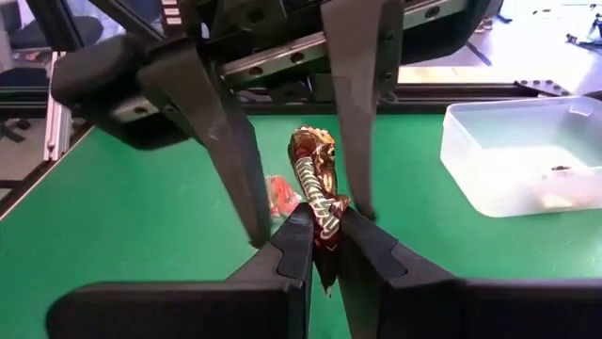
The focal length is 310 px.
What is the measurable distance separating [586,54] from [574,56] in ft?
0.439

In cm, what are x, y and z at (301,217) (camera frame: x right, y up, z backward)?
(0.0, -1.4, -9.1)

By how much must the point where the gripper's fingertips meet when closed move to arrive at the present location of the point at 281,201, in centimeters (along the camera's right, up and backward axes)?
(-2.9, -1.5, -21.1)

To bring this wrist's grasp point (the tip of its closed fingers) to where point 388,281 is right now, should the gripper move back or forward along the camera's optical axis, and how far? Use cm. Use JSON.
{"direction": "back", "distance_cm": 5.0}

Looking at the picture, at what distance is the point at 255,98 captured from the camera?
0.479 metres

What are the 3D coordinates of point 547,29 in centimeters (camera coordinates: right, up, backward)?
(258.5, 145.1, -316.5)

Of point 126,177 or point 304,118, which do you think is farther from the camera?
point 304,118

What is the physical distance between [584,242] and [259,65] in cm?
34.1

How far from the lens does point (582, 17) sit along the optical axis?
3.216 meters

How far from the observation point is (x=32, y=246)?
11.69 inches

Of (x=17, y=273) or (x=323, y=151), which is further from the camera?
(x=17, y=273)

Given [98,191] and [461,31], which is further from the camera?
[98,191]

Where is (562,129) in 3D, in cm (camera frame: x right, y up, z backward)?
(33.2, 5.0, -38.4)

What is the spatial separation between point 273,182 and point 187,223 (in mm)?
98

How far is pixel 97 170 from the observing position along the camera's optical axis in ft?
1.262

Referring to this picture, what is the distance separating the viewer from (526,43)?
9.476 ft

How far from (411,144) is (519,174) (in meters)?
0.151

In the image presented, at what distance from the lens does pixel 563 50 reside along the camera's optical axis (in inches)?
107.54

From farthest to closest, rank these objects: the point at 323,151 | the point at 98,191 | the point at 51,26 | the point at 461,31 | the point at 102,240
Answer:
1. the point at 51,26
2. the point at 98,191
3. the point at 102,240
4. the point at 461,31
5. the point at 323,151

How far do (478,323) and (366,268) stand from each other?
35 mm

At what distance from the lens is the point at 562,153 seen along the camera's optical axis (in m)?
0.382

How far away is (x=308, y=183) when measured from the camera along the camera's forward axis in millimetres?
108

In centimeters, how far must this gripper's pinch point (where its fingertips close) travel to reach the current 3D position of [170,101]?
7.9

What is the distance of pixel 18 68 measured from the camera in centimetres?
182.7

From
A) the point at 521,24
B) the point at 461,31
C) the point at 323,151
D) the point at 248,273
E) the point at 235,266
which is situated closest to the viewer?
the point at 248,273

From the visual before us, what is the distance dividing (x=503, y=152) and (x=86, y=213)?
0.498 m

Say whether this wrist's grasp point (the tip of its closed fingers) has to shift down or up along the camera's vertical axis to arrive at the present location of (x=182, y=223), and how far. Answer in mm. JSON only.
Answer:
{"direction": "down", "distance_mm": 37}
